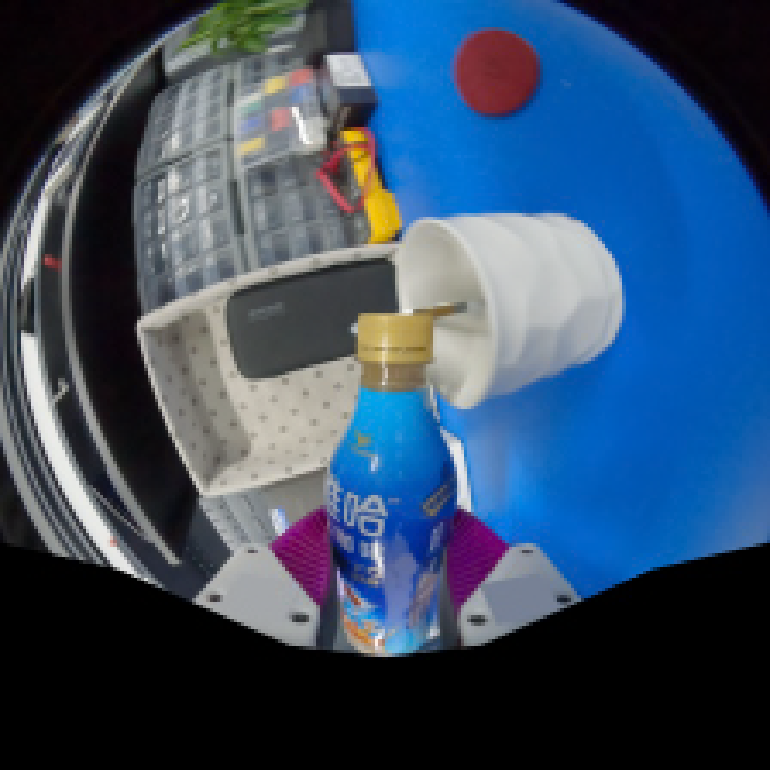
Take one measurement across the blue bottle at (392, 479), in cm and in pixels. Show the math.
Physical size: about 4.4 cm
Edges: (328, 479), (455, 479)
Apparent size = 455 - 328 = 127 px
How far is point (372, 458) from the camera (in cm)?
9.2
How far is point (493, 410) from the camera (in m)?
0.275
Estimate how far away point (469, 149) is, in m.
0.169
